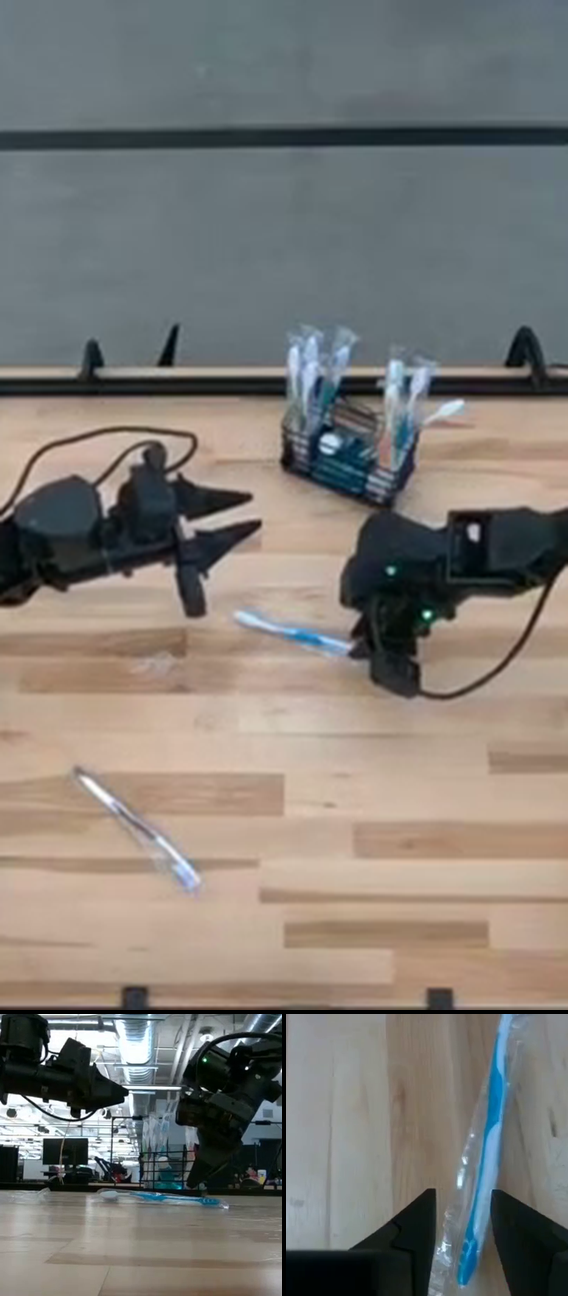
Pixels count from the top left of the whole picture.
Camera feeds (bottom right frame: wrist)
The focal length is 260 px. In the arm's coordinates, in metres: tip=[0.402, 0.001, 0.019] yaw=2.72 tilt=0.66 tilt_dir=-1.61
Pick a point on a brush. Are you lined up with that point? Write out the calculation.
Brush: pixel (485, 1170)
Where the gripper would land if lowered straight down: (473, 1202)
Gap right in the image: about 0.007 m
Gap up in the image: about 0.015 m
Image right, in the arm's axes = (cos(yaw), sin(yaw)) = (cos(2.72), sin(2.72)) = (-0.912, 0.409)
Image up, in the arm's axes = (-sin(yaw), cos(yaw)) = (-0.409, -0.912)
Move = gap right * image right + gap up * image up = 0.007 * (-0.912, 0.409) + 0.015 * (-0.409, -0.912) = (-0.013, -0.011) m
Target = tip + move = (0.402, 0.001) + (-0.013, -0.011) = (0.389, -0.010) m
Length of the move = sqrt((-0.013)^2 + (-0.011)^2) = 0.017 m
Lined up (within 0.02 m)? 0.017 < 0.02, so yes
